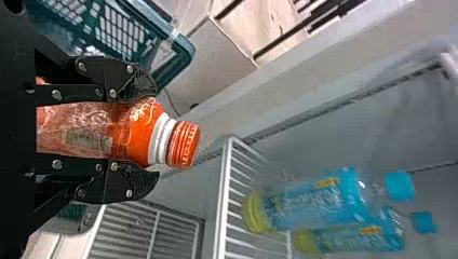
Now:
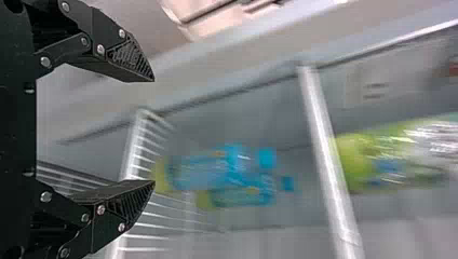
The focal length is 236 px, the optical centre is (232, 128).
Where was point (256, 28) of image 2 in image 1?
[366, 17]
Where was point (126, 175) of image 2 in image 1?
[217, 208]
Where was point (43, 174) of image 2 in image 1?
[140, 210]
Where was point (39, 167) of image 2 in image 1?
[137, 203]
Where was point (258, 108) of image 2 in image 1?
[366, 123]
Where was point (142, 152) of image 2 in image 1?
[231, 183]
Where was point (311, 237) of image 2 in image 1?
out of view
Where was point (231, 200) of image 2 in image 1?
[343, 243]
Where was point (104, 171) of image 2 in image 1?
[191, 206]
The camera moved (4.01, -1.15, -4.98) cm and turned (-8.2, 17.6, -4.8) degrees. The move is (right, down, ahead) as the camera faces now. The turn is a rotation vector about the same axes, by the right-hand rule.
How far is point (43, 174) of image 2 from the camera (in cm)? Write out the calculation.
Match in image 1: (140, 210)
Lens distortion: small
Corrected for the turn = (140, 210) rotated by (8.2, -17.6, 4.8) degrees = (41, 173)
Parallax in x = 41 - 43 = -2 px, too small to triangulate
Depth ≈ 64.7 cm
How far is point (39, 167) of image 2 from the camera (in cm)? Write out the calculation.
Match in image 1: (137, 203)
Lens distortion: small
Corrected for the turn = (137, 203) rotated by (8.2, -17.6, 4.8) degrees = (37, 165)
Parallax in x = 37 - 39 = -2 px, too small to triangulate
Depth ≈ 63.9 cm
